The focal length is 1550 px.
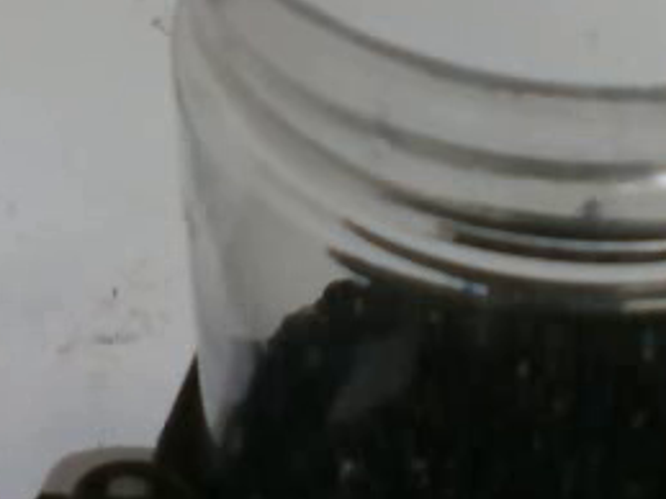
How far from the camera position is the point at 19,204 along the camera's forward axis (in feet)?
1.283

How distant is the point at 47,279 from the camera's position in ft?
1.222

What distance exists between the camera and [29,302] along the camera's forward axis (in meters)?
0.367

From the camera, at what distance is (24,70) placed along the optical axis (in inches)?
16.90

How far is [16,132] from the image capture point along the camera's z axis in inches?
16.18
